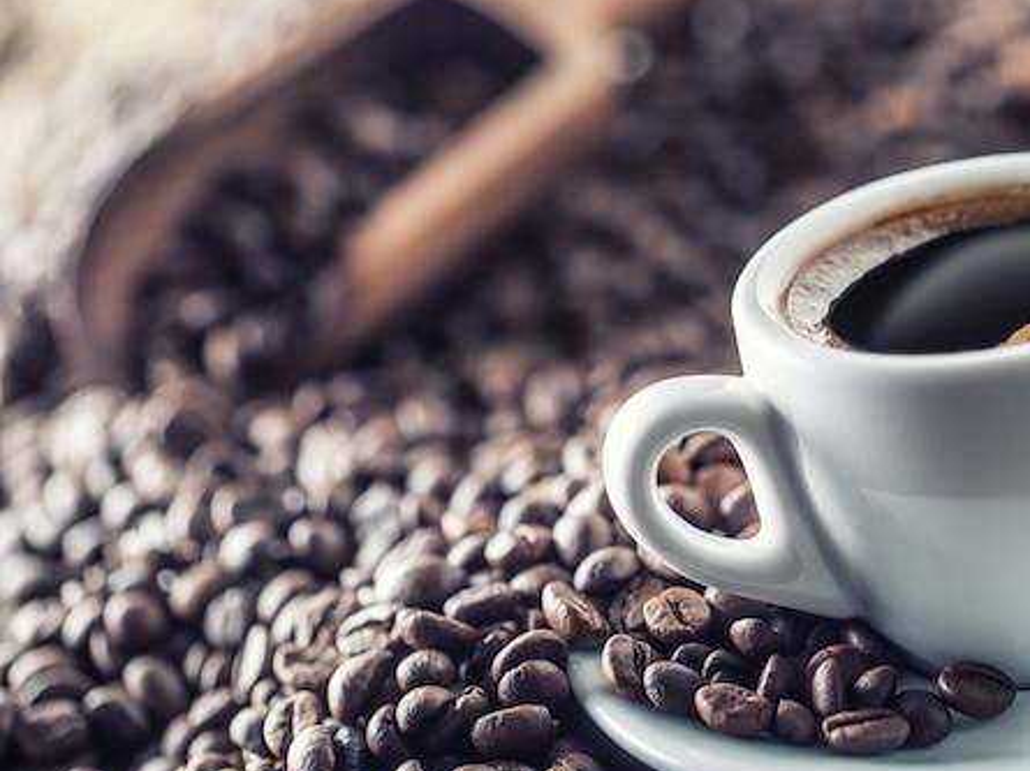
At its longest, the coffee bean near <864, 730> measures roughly 10 millimetres.
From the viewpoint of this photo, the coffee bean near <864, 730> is 290 millimetres away.
